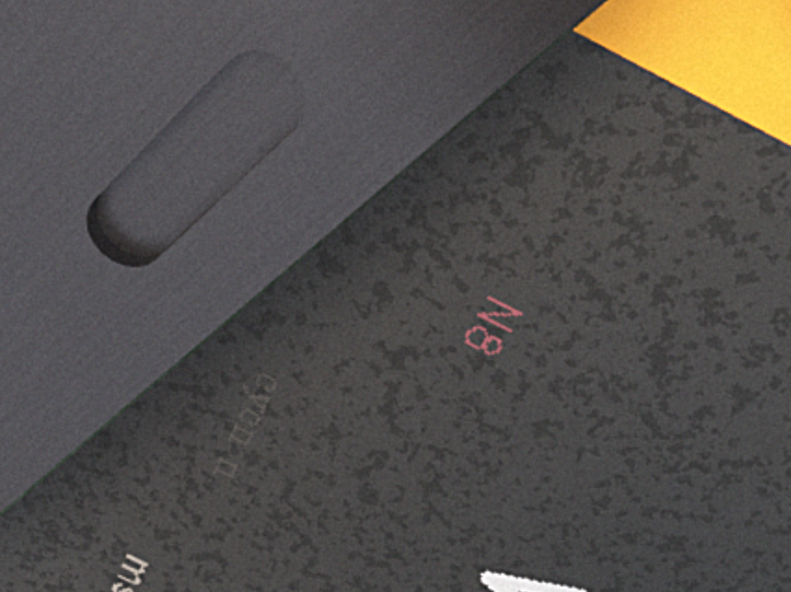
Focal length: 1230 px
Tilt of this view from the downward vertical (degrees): 31
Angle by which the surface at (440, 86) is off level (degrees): 0
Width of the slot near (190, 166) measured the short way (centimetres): 1.1
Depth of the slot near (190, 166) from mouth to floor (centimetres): 0.3
